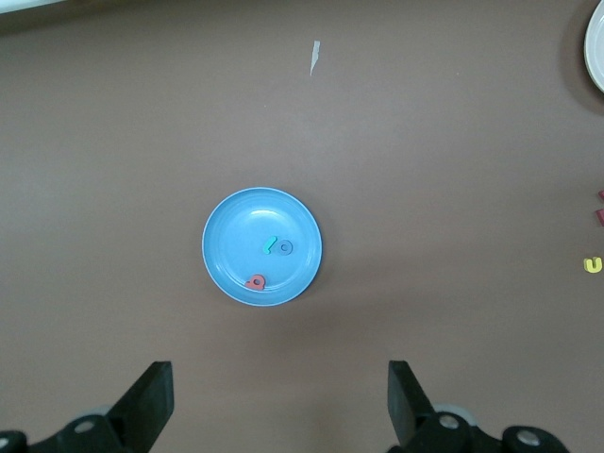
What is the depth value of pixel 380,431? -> 64.4 cm
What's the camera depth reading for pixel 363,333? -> 62.7 cm
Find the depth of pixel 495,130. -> 57.7 cm
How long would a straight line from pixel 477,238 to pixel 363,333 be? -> 24.6 cm
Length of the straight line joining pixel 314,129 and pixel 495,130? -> 28.8 cm
